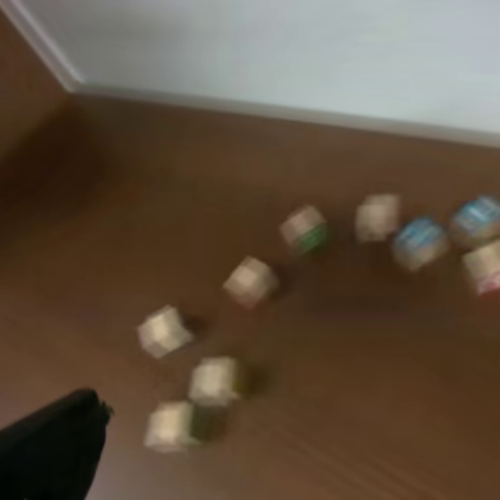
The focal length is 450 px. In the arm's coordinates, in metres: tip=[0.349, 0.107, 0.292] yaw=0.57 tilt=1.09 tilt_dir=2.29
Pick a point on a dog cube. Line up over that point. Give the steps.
Dog cube: at (492, 263)
Spot straight below the gripper: below the picture
Offset right in the picture: about 0.085 m
Offset up in the picture: about 0.207 m
Picture right, in the arm's axes = (cos(yaw), sin(yaw)) = (cos(0.57), sin(0.57)) = (0.842, 0.540)
Picture up, in the arm's axes = (-sin(yaw), cos(yaw)) = (-0.540, 0.842)
Move = offset right * picture right + offset up * picture up = 0.085 * (0.842, 0.540) + 0.207 * (-0.540, 0.842) = (-0.040, 0.220) m
Target = tip + move = (0.349, 0.107) + (-0.040, 0.220) = (0.309, 0.327) m
Distance to move = sqrt((-0.040)^2 + 0.220^2) = 0.224 m
Lined up before the move (within 0.02 m)? 0.224 >= 0.02, so no
